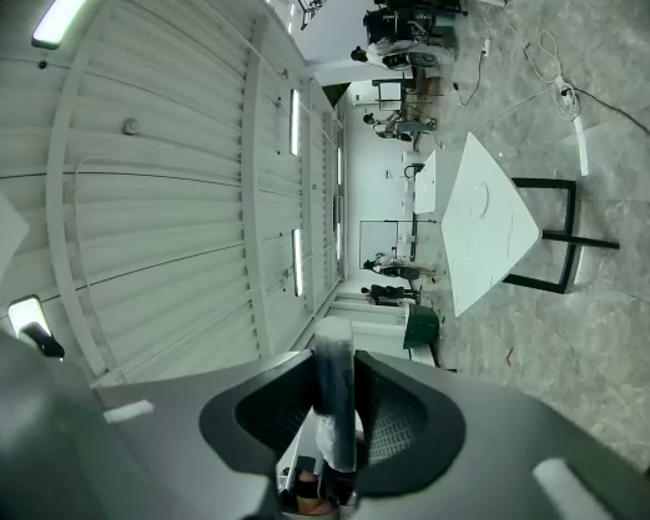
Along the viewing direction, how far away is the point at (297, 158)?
The point at (297, 158) sits 391.1 centimeters from the camera.

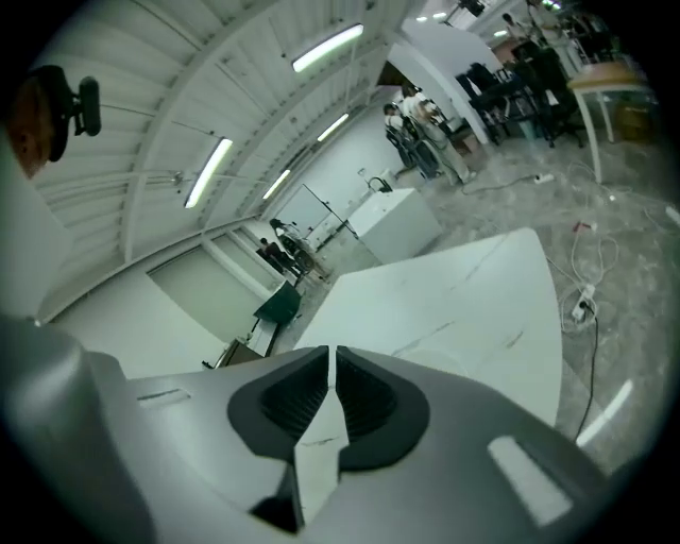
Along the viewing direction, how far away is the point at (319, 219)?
The point at (319, 219) sits 385.1 centimeters from the camera.

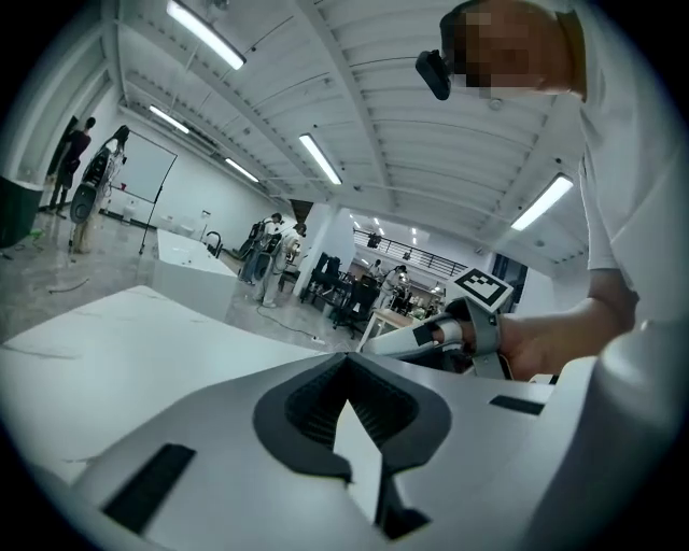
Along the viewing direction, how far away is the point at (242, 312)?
The point at (242, 312) sits 210.4 centimeters from the camera.

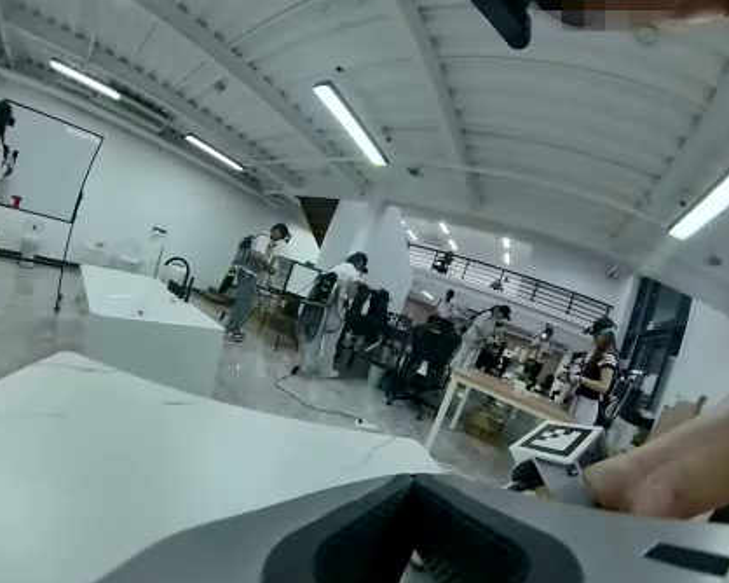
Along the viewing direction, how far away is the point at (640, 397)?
The point at (640, 397) sits 349.3 centimeters from the camera.

